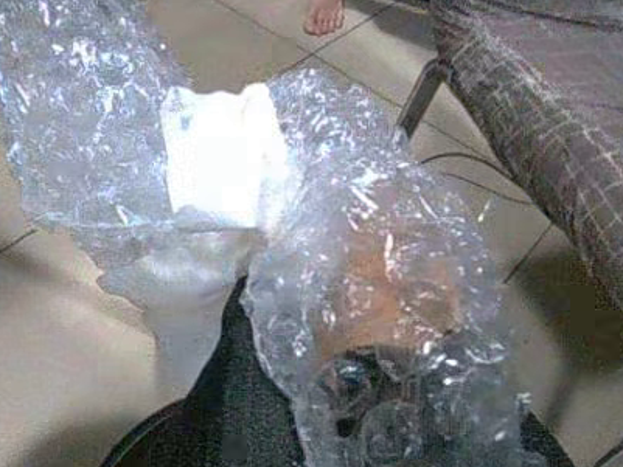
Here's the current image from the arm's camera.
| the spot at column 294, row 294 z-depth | 7.4 cm. |
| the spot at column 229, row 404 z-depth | 6.5 cm. |
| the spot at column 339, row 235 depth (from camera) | 8.0 cm. |
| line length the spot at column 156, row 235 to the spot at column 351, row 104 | 4.0 cm. |
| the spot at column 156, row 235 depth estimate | 10.8 cm. |
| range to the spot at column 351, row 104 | 10.6 cm. |
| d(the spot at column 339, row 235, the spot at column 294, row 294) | 1.0 cm. |
